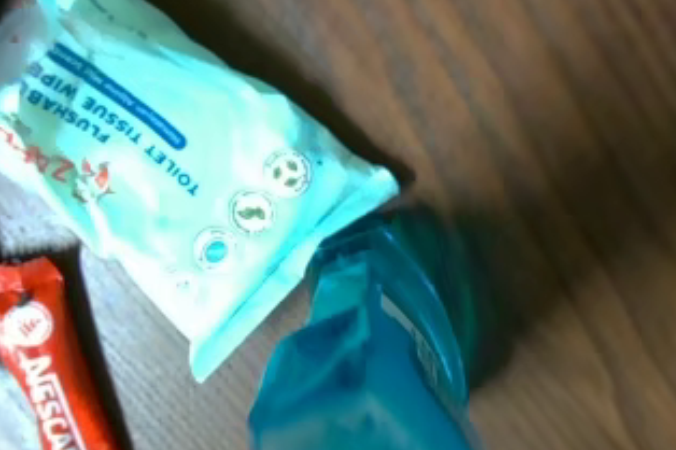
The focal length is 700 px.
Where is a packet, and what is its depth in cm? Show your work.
Location: (196, 177)
Edges: (12, 24), (298, 280)
Apparent span = √((298 − 12)² + (280 − 24)²) = 384 px
True span ≈ 11.9 cm
Depth = focal length × true span ÷ apparent span = 700 × 11.9 ÷ 384 = 21.7 cm
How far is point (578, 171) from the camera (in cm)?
22.2
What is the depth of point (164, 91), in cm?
19.4
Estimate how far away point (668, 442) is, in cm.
25.1
